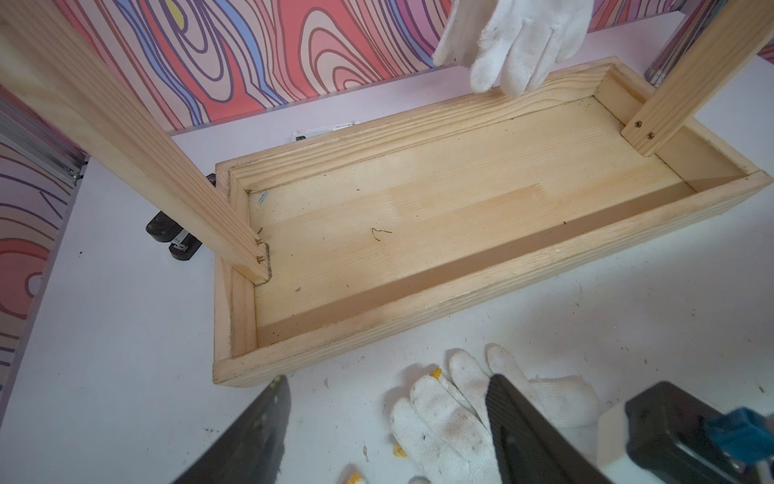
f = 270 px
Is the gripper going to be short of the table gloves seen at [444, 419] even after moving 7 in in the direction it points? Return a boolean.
false
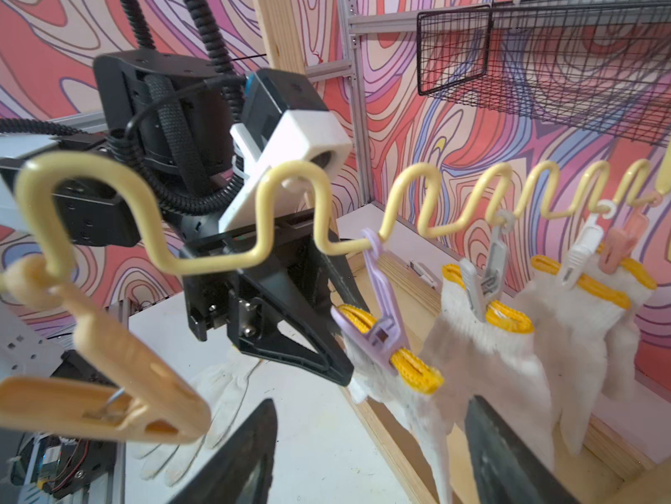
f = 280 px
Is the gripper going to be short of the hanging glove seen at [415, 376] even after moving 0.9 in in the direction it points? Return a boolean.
true
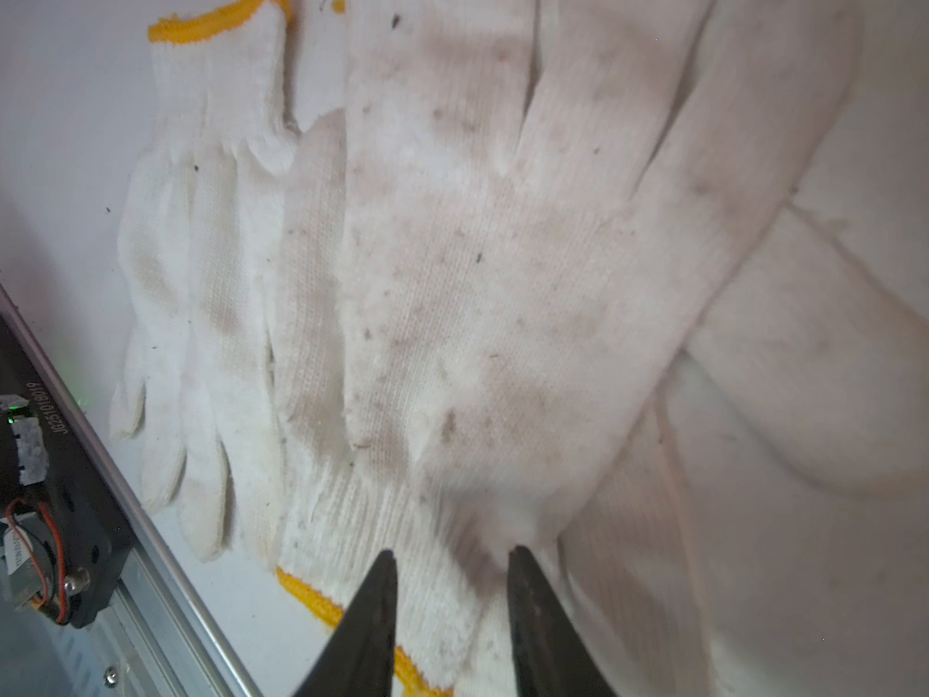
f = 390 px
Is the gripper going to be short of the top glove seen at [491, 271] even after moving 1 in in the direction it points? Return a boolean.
true
